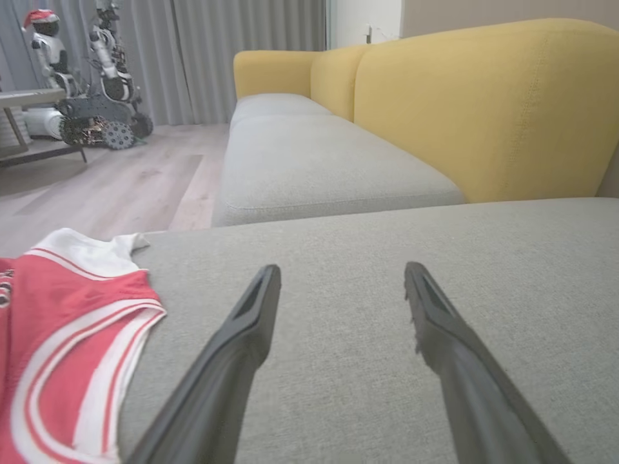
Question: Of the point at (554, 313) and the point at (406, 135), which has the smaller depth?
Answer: point at (554, 313)

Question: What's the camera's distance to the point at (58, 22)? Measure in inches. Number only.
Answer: 113.6

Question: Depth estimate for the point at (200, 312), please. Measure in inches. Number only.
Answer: 11.4

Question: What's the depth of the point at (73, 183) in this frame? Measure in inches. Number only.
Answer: 72.9

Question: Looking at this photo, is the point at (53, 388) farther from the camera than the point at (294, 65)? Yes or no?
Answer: No

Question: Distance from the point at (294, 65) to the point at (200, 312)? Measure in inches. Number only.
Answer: 107.7

